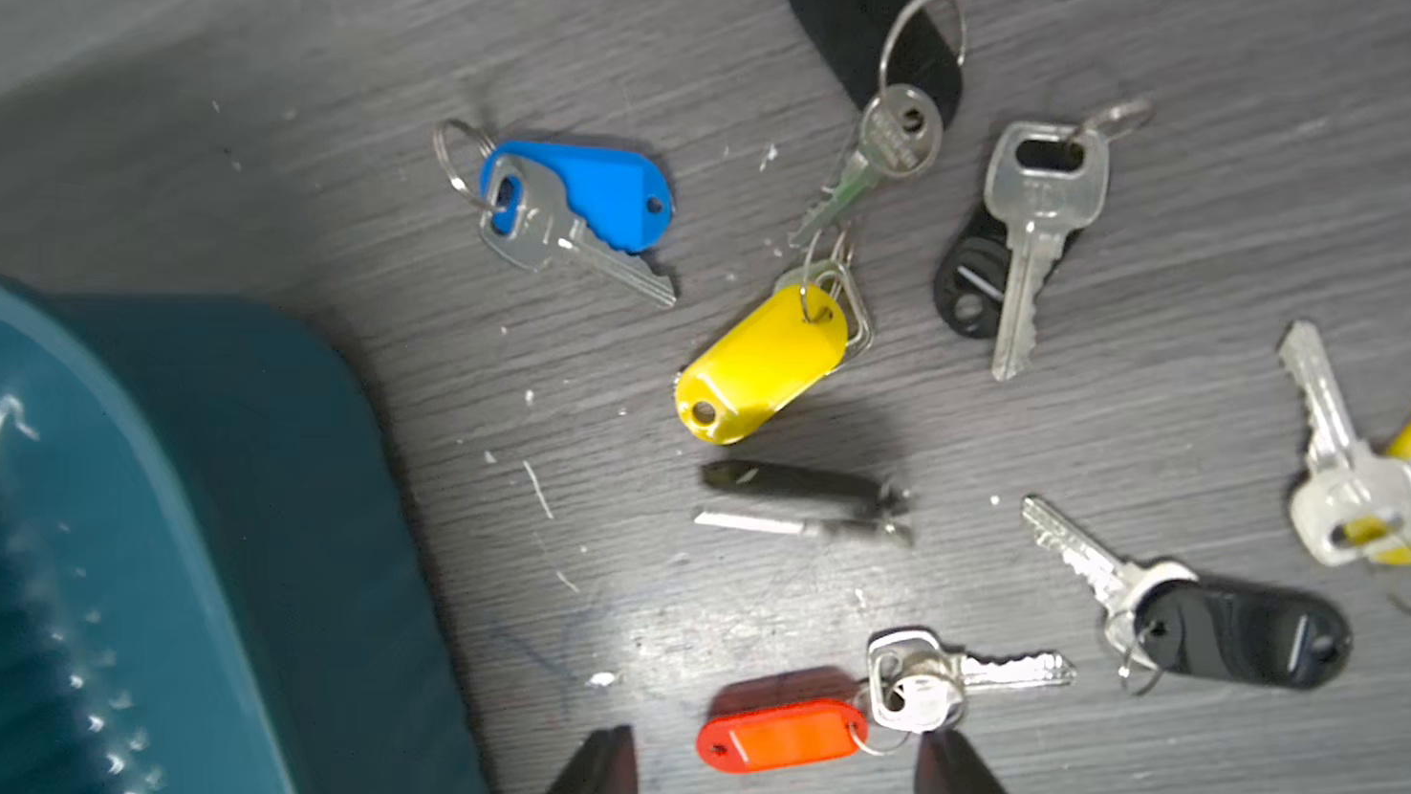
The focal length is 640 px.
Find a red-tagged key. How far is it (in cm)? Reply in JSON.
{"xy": [783, 734], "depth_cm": 17.7}
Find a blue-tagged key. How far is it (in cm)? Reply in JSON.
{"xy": [587, 193], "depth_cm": 15.9}
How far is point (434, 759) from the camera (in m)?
0.184
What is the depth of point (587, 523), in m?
0.182
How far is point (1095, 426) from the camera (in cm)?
15.5
